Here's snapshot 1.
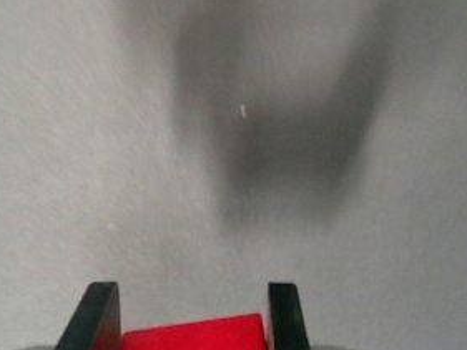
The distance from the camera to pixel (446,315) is 22 cm.
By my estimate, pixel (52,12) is 17 cm from the camera.
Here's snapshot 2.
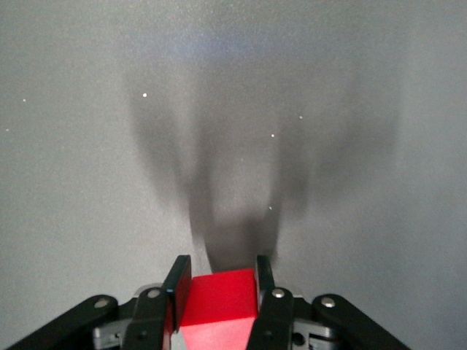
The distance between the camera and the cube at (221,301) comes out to 13 cm.
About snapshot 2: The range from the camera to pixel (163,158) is 15 cm.
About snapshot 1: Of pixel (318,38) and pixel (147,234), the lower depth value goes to pixel (318,38).
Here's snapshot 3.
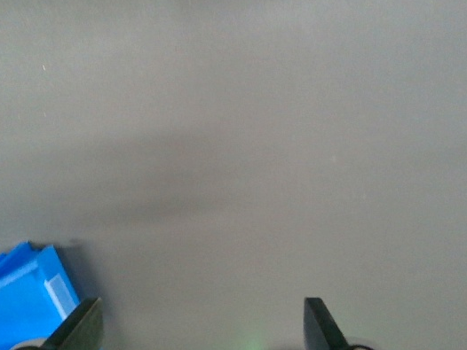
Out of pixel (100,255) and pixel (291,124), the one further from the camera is pixel (100,255).
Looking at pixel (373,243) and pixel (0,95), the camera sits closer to pixel (0,95).
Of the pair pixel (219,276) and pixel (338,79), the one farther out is pixel (219,276).
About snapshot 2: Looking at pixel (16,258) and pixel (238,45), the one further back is pixel (16,258).
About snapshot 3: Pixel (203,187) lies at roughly 56 cm from the camera.
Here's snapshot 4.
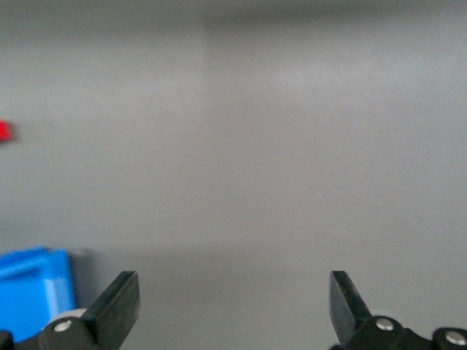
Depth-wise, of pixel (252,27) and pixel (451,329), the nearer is pixel (451,329).
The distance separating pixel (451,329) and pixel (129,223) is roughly 61 cm.
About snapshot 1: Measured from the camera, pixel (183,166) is 19 cm away.
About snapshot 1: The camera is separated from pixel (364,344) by 23 cm.
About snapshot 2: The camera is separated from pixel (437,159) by 15 cm.
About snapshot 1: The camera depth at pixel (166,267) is 21 cm.
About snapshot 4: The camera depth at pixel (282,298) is 62 cm.
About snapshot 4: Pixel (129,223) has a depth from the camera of 65 cm.
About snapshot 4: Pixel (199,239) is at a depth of 63 cm.
